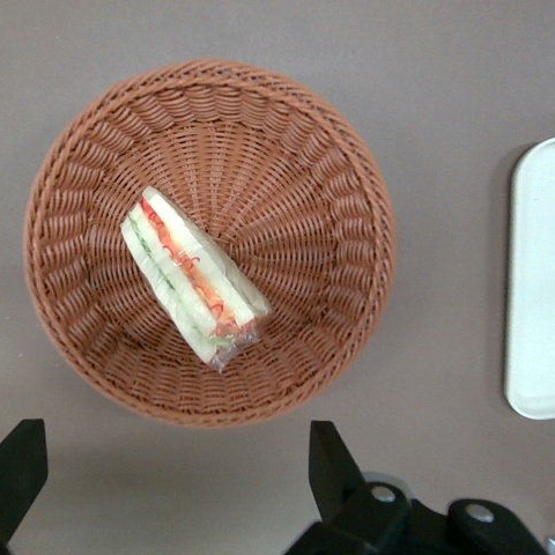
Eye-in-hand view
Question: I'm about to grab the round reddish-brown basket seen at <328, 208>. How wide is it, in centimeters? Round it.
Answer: I'd say 29 cm.

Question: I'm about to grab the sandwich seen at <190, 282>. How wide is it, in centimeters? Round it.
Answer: I'd say 6 cm.

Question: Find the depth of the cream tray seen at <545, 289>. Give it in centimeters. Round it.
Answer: Looks like 41 cm.

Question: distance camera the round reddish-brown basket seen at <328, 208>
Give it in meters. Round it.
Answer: Somewhere near 0.39 m.

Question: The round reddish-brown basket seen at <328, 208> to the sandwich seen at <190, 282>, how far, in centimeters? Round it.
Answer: ~15 cm

